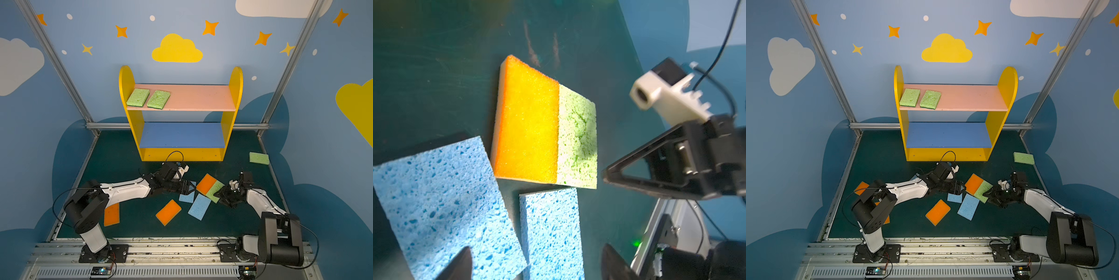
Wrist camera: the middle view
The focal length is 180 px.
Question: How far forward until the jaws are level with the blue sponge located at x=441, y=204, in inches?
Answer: 1.5

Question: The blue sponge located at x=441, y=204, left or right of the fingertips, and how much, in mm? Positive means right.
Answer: -68

